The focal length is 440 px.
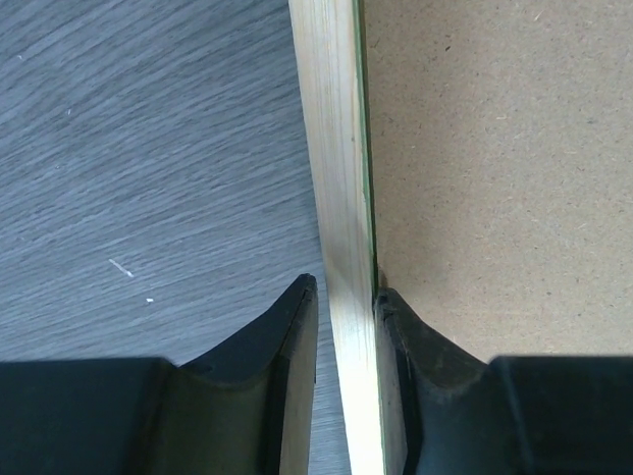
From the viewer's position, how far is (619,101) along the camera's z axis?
0.106 metres

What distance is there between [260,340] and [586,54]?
10.3 cm

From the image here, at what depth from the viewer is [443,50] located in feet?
0.362

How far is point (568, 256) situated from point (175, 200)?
134mm

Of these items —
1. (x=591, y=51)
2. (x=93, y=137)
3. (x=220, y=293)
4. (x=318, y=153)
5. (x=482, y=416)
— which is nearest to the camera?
(x=482, y=416)

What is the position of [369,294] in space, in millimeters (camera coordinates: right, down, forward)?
(19, 20, 153)

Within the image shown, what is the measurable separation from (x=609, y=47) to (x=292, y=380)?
10.7 centimetres

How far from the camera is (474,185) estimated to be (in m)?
0.127

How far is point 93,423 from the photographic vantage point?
0.033 m

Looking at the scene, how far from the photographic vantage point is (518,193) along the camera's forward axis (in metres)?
0.126

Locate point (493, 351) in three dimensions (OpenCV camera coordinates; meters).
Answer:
(0.067, 0.043, 0.159)

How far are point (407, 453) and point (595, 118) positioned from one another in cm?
10.0

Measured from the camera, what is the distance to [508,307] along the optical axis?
0.148 meters

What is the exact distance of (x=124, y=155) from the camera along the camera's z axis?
0.510ft

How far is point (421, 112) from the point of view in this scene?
0.393 ft

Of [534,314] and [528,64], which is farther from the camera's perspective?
[534,314]

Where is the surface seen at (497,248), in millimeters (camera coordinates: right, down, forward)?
(59, 3, 137)

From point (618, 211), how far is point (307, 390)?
102 millimetres

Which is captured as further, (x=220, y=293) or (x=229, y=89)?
(x=220, y=293)

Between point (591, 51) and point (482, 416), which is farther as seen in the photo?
point (591, 51)

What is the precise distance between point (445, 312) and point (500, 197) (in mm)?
48

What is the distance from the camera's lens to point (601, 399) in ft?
0.101

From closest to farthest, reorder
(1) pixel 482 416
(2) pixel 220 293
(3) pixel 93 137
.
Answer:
(1) pixel 482 416 < (3) pixel 93 137 < (2) pixel 220 293
